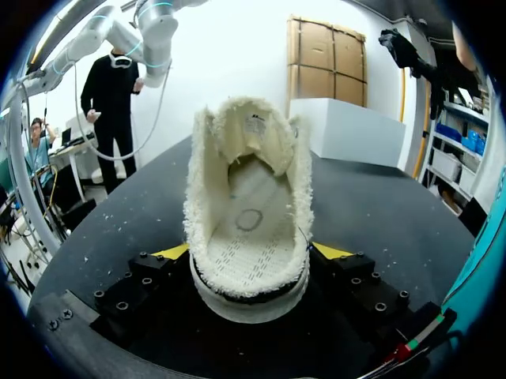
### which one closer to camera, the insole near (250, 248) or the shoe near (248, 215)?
the insole

